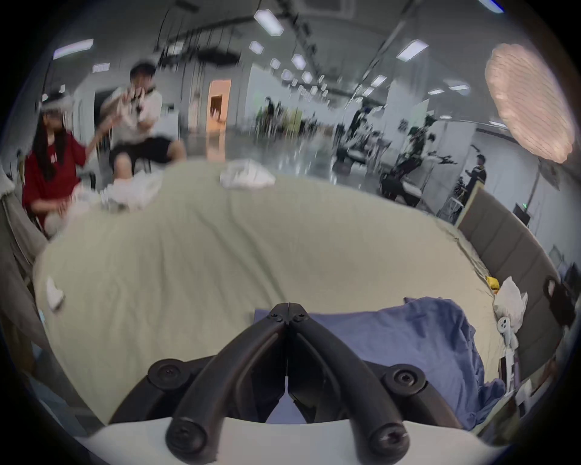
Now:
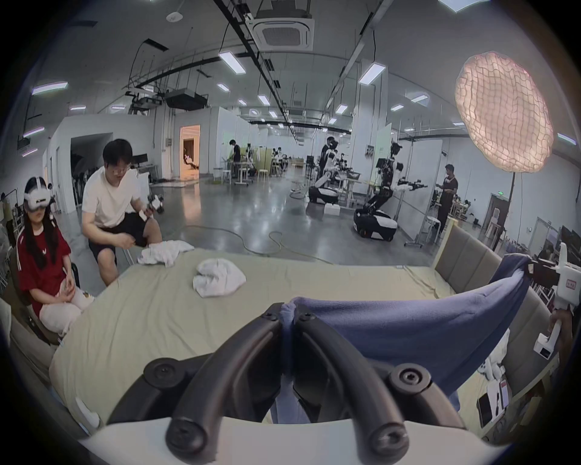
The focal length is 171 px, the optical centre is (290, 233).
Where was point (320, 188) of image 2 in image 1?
[349, 149]
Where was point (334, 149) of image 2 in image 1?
[367, 114]
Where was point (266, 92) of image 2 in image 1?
[301, 56]
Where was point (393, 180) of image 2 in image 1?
[424, 149]
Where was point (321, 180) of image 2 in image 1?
[350, 142]
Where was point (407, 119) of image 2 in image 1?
[444, 106]
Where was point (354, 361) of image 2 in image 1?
on the gripper
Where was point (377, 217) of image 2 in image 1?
[403, 182]
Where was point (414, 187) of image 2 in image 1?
[444, 161]
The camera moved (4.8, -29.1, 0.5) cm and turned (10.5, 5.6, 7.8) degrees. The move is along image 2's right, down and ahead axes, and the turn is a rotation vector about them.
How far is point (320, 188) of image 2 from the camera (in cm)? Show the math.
In image 1: (349, 149)
Lens distortion: too large to triangulate
Depth ~ 397.1 cm
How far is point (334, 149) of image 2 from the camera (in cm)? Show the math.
In image 1: (367, 114)
Lens distortion: too large to triangulate
Depth ~ 361.8 cm
